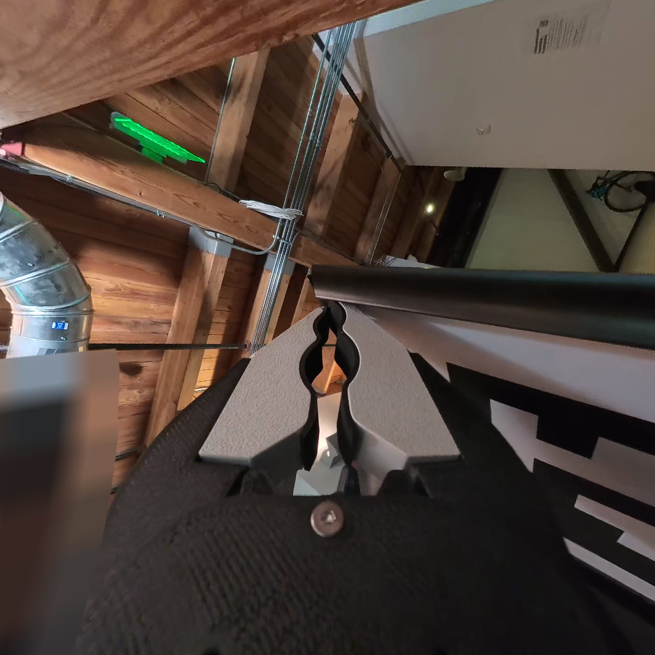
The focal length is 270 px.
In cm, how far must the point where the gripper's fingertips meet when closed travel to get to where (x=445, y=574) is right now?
12.3

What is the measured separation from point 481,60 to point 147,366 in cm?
371.2

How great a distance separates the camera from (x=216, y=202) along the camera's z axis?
5.920ft

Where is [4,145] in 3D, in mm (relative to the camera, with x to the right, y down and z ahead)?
(-1264, -710, 1074)

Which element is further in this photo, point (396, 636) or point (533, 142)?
point (533, 142)

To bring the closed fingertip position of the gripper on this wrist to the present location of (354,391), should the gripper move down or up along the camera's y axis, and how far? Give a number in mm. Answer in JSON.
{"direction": "down", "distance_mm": 33}

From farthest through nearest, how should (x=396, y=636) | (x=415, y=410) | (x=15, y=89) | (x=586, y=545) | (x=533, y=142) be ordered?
(x=533, y=142), (x=15, y=89), (x=586, y=545), (x=415, y=410), (x=396, y=636)

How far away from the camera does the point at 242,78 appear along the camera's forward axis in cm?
205.5

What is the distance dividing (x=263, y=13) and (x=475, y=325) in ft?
0.651

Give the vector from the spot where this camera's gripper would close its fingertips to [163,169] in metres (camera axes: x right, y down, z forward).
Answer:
(-0.910, -0.860, 1.371)

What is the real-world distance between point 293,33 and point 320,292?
6.19 inches

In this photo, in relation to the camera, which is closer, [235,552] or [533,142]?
[235,552]

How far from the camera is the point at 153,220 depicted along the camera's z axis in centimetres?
208.2

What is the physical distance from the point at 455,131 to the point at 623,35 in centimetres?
145.2

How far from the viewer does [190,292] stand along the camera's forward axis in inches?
90.42

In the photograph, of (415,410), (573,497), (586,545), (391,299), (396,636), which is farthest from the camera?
(586,545)

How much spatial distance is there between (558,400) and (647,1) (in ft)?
9.354

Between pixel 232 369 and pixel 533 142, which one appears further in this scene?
pixel 533 142

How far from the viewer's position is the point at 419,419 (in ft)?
0.238

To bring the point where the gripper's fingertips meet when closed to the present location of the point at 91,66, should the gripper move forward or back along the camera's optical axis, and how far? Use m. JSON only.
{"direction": "forward", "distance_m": 0.113}

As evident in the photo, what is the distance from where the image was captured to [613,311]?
2.60 inches

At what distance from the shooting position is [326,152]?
314.6 cm

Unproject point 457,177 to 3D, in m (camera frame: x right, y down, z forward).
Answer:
(2.095, -2.425, 4.435)

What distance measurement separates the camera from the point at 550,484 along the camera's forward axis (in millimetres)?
150

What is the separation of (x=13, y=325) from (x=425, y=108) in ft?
12.074

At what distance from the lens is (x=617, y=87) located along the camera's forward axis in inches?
79.33

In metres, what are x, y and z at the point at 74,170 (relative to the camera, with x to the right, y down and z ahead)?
(-1.158, -0.719, 1.256)
